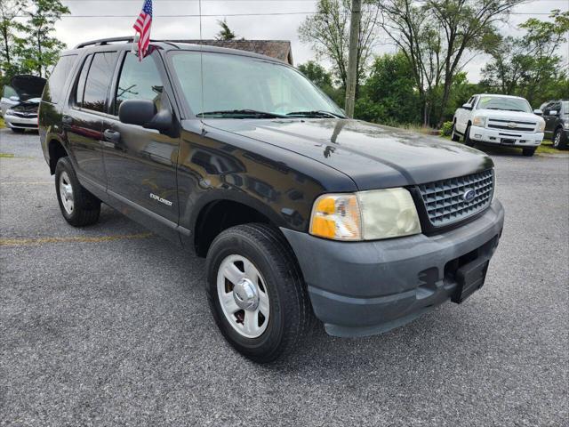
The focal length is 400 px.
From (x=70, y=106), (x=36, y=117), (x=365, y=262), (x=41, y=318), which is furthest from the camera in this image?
(x=36, y=117)

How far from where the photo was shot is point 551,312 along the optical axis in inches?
112

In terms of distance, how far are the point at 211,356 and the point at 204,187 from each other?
3.14 ft

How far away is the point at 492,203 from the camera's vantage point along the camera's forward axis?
262cm

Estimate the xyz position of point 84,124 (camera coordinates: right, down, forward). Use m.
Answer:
(-1.80, -0.79, 3.55)

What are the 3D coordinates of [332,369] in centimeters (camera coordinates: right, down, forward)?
(27, 85, 217)

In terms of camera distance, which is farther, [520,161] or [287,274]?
[520,161]

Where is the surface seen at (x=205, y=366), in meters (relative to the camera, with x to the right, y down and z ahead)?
(-0.42, 0.83, 2.14)

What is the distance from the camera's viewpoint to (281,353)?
2.03 m

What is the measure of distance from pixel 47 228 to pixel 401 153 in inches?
152

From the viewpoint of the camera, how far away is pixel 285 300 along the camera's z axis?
6.20ft

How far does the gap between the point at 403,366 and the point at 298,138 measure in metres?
1.40

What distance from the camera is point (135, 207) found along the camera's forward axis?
9.95 feet

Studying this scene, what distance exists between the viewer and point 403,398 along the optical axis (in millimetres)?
1973

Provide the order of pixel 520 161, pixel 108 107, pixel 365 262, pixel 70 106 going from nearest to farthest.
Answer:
pixel 365 262 → pixel 108 107 → pixel 70 106 → pixel 520 161

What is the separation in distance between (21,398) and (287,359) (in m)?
1.30

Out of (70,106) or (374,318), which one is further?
(70,106)

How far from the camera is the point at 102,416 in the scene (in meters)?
1.78

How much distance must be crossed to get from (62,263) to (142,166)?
1.28m

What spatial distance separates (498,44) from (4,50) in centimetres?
3157

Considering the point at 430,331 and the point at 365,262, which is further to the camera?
the point at 430,331

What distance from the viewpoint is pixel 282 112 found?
9.57 ft

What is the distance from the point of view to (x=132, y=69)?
305 centimetres
